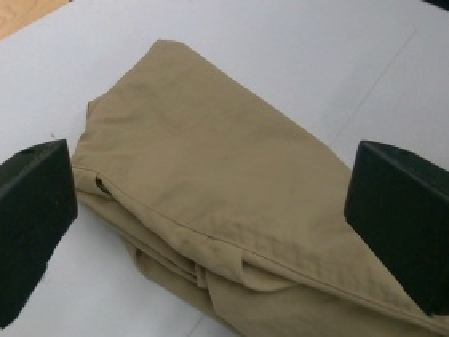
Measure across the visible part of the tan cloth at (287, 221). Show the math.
Real size: about 12.1 cm
Edges: (219, 319), (333, 157)
Size in pixels = sqrt((333 - 219)^2 + (319 - 157)^2) = 198 px
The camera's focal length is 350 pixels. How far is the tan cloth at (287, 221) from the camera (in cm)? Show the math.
Depth = focal length * real size / size in pixels = 350 * 12.1 / 198 = 21.4 cm
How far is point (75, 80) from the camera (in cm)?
31.0
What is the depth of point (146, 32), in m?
0.35
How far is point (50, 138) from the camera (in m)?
0.28
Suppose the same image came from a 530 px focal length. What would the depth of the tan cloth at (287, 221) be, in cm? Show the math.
Depth = focal length * real size / size in pixels = 530 * 12.1 / 198 = 32.4 cm
